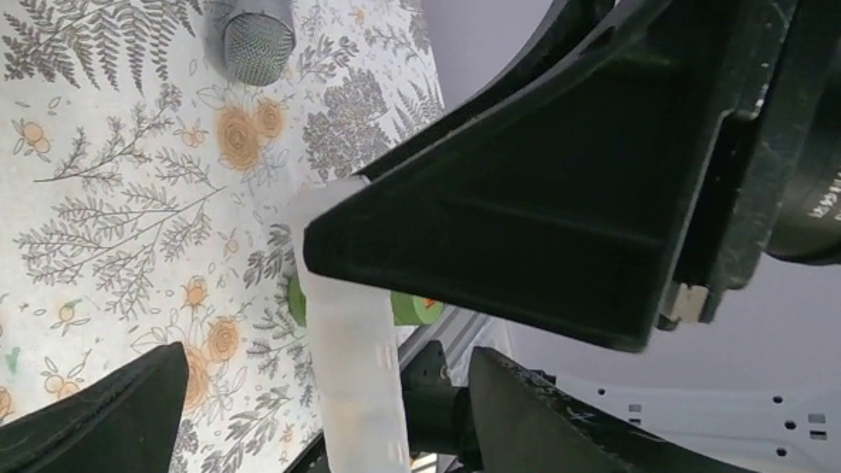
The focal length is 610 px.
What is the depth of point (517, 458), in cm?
10.9
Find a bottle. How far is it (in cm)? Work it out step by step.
Location: (348, 307)
Opposite edges: (309, 342), (395, 329)
Span in the image = sqrt((395 - 309)^2 + (342 - 329)^2) = 87 px
Actual span: about 2.3 cm
Distance from the camera = focal length * actual span / span in the image = 610 * 2.3 / 87 = 16.1 cm
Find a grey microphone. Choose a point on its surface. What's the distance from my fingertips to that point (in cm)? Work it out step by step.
Where the fingertips would meet: at (323, 359), depth: about 14.9 cm
Grey microphone: at (260, 34), depth: about 40.1 cm
Forward = object depth - fingertip depth = 40.1 - 14.9 = 25.2 cm
Right of the fingertips: about -4.5 cm
Down from the fingertips: about -18.2 cm
Total distance = sqrt(forward^2 + right^2 + down^2) = sqrt(25.2^2 + (-4.5)^2 + (-18.2)^2) = 31.4 cm
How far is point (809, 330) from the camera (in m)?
0.67
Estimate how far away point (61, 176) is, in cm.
32.1
